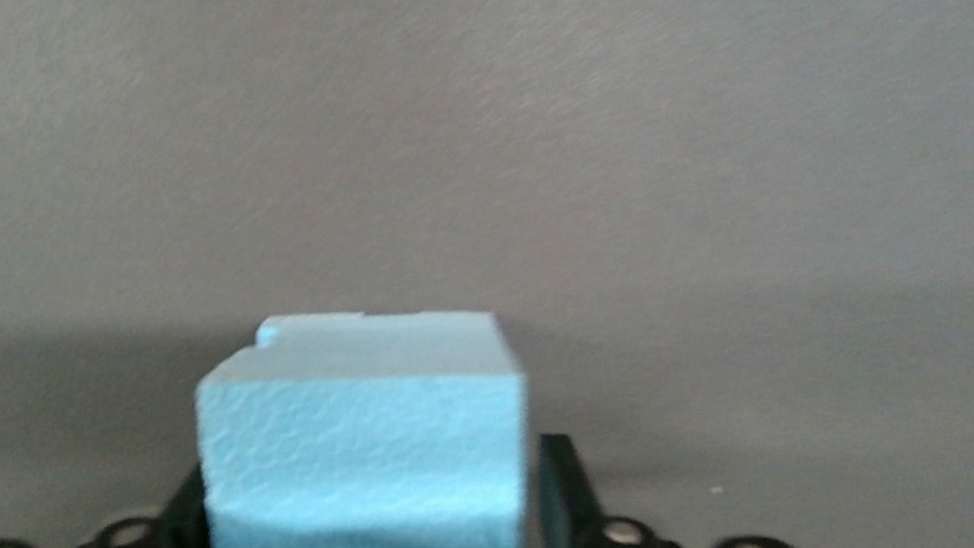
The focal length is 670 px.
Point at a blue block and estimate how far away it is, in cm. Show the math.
Pixel: (363, 436)
Endpoints: (205, 480), (524, 480)
Apparent size = 524 - 205 = 319 px
Physical size ≈ 5.8 cm
Depth = focal length · physical size / apparent size = 670 · 5.8 / 319 = 12.2 cm
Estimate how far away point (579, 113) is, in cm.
17.6
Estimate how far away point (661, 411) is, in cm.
18.2
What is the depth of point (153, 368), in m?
0.17
